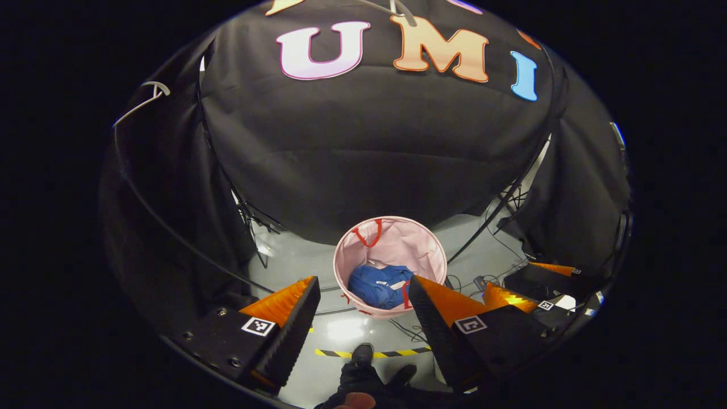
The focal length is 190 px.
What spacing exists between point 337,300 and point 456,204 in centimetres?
81.7

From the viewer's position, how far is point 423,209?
847mm

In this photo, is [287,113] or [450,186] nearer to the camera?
[287,113]

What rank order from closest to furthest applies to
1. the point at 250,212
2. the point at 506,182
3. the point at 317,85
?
1. the point at 317,85
2. the point at 506,182
3. the point at 250,212

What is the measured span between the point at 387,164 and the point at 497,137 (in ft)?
1.586

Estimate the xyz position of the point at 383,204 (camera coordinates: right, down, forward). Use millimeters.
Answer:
(89, -13, 821)

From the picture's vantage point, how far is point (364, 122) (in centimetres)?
54.9

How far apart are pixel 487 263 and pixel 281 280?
4.139 feet

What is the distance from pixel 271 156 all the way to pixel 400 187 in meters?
0.548

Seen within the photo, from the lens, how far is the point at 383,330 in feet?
2.364

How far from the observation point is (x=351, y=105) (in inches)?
19.88

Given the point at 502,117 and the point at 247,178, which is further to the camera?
the point at 247,178

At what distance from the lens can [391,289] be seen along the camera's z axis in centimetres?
70.4

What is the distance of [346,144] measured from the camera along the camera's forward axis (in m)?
0.604

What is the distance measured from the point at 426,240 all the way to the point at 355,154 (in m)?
0.429

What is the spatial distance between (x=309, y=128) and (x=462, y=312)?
66.3 cm

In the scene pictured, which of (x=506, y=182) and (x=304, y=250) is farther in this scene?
(x=304, y=250)

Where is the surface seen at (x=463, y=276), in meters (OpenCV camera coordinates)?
(0.577, 0.455, 0.873)

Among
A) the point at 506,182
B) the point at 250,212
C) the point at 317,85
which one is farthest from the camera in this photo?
the point at 250,212

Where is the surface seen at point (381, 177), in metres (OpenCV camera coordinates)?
(0.069, -0.134, 0.708)

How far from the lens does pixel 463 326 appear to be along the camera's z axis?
60mm

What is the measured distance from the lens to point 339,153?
24.70 inches

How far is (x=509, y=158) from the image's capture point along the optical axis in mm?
552
